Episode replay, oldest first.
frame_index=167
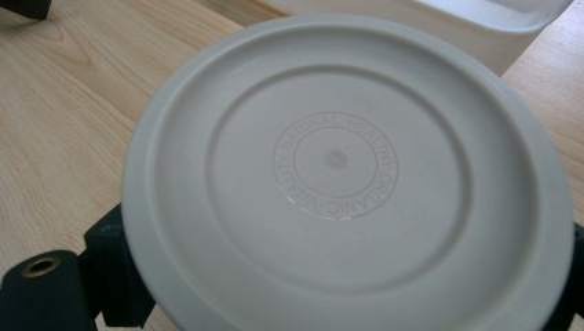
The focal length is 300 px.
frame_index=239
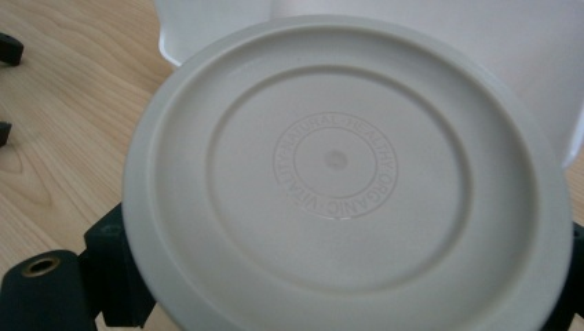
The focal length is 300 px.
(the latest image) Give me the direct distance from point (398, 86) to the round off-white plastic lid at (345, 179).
About 3.5 centimetres
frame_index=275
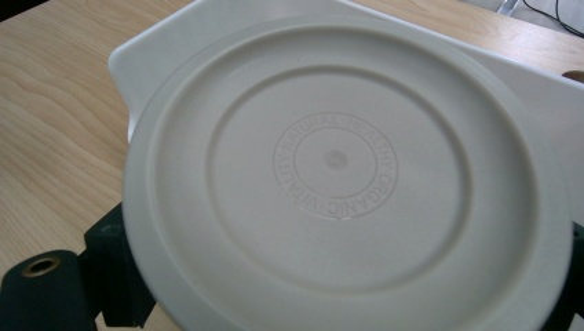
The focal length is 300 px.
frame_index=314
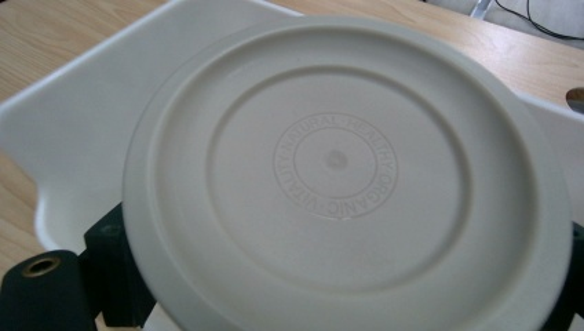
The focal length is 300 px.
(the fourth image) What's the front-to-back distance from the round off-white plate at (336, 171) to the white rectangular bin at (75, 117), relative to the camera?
About 5.4 centimetres
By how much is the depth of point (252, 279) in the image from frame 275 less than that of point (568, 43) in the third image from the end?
10.8 centimetres
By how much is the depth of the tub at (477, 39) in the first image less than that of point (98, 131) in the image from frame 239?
9.1 centimetres
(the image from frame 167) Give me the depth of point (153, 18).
About 22.2 centimetres
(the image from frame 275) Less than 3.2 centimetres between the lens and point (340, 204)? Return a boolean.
False
